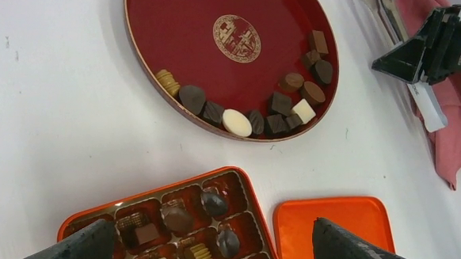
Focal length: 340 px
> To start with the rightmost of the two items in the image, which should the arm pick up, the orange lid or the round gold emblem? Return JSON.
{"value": "the orange lid"}
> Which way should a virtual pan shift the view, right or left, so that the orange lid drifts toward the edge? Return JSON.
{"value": "left"}
